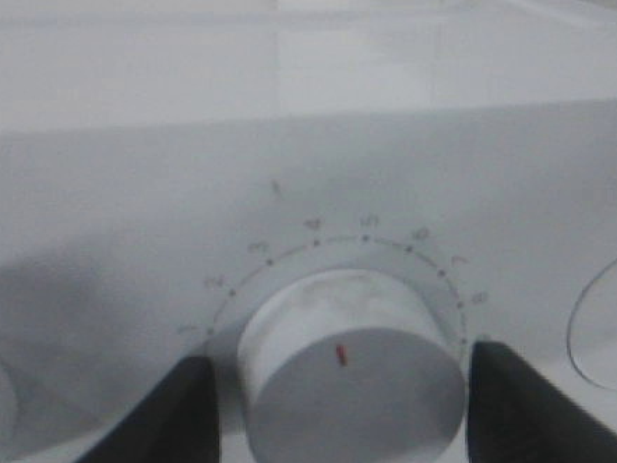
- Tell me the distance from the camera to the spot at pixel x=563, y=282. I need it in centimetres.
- 12.9 centimeters
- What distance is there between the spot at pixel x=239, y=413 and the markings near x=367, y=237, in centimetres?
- 4.0 centimeters
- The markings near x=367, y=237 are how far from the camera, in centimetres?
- 11.8 centimeters
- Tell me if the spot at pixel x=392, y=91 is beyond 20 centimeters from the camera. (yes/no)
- no
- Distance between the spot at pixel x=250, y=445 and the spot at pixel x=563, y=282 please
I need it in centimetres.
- 6.4 centimeters
